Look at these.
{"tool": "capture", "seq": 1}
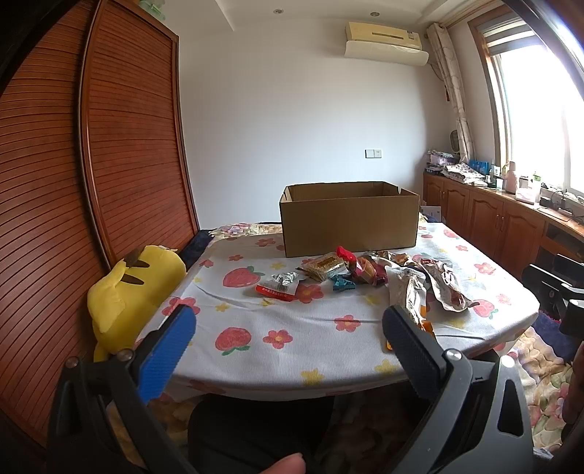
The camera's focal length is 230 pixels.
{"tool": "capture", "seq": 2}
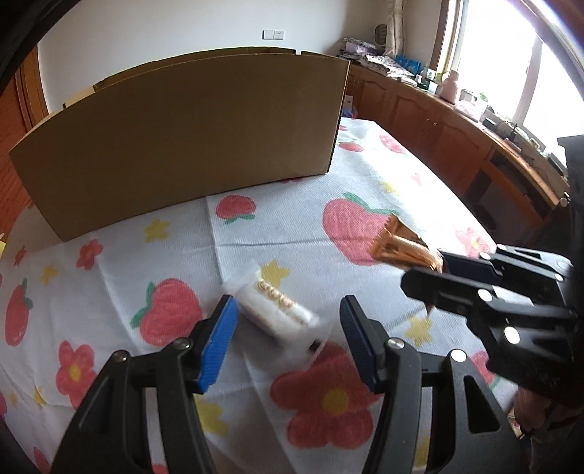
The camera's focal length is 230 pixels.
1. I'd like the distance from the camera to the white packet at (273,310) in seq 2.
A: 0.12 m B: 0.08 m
A: 0.12 m
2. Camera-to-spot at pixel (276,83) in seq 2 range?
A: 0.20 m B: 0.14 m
B: 0.14 m
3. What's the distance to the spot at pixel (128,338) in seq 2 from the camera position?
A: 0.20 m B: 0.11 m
B: 0.11 m
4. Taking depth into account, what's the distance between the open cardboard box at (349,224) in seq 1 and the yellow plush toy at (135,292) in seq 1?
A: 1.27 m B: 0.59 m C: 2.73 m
B: 0.59 m
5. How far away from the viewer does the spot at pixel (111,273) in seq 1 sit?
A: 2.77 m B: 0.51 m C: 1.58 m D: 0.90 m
B: 0.51 m
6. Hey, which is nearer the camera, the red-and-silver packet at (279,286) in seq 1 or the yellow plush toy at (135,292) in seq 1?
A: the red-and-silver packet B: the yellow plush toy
A: the red-and-silver packet
